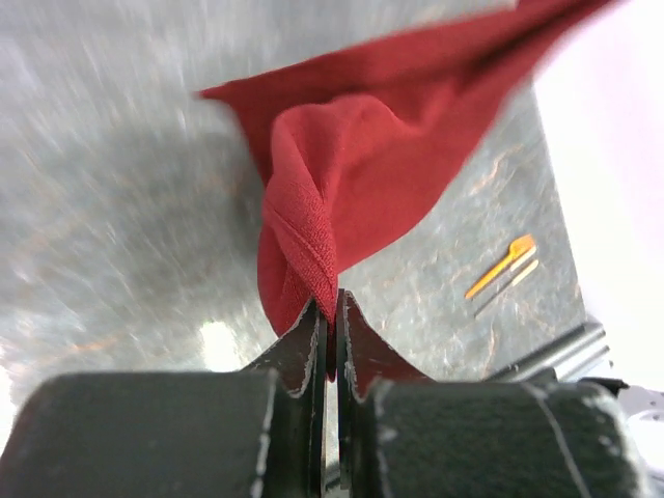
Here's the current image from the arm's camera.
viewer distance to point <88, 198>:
33 centimetres
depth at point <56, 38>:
34 centimetres
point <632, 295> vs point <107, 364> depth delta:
40 centimetres
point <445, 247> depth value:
56 centimetres
